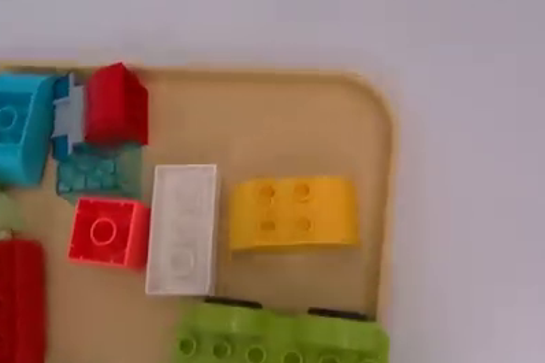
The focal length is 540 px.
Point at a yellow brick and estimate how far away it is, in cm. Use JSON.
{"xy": [292, 215], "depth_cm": 24.4}
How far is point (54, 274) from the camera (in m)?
0.28
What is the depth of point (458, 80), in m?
0.27
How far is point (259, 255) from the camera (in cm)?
26.4
